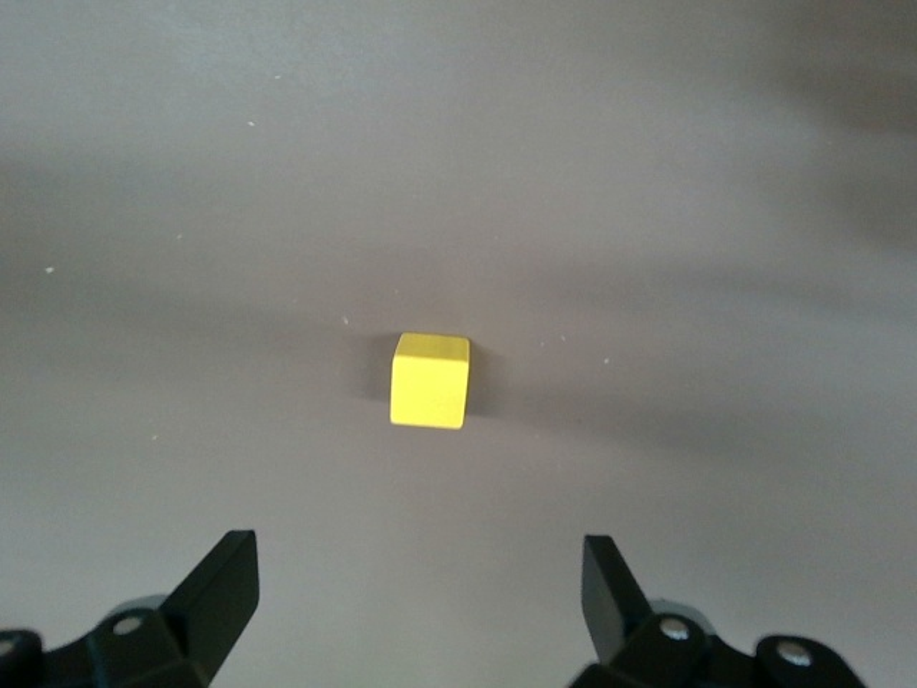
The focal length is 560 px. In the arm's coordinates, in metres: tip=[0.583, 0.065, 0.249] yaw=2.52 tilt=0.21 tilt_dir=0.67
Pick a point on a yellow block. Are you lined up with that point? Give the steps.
Yellow block: pixel (431, 364)
Going straight down, the gripper lands at: (463, 319)
Gap right in the image ≈ -0.019 m
Gap up in the image ≈ -0.017 m
Image right, in the arm's axes = (cos(yaw), sin(yaw)) = (cos(2.52), sin(2.52)) = (-0.813, 0.582)
Image up, in the arm's axes = (-sin(yaw), cos(yaw)) = (-0.582, -0.813)
Move = gap right × image right + gap up × image up = -0.019 × (-0.813, 0.582) + (-0.017) × (-0.582, -0.813) = (0.025, 0.003) m
Goal = tip + move = (0.583, 0.065) + (0.025, 0.003) = (0.608, 0.068) m
Length of the move = √(0.025² + 0.003²) = 0.025 m
Lined up (within 0.02 m)? 0.025 ≥ 0.02, so no
